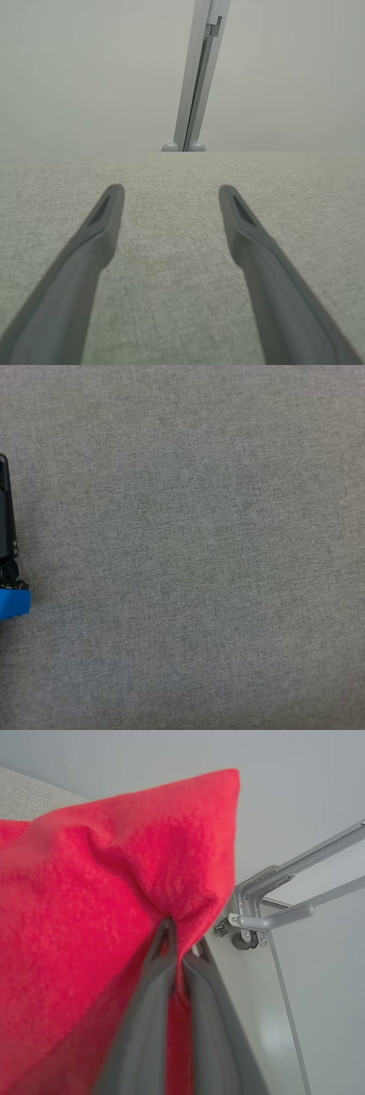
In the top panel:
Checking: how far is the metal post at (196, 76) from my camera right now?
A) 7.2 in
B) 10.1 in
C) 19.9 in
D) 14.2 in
C
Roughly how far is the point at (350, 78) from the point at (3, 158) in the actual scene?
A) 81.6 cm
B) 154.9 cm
A
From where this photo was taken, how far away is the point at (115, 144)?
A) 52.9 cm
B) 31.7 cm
A
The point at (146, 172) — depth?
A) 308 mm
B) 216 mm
B
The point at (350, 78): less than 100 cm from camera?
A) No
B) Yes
B
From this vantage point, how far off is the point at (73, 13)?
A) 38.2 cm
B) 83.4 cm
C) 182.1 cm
A
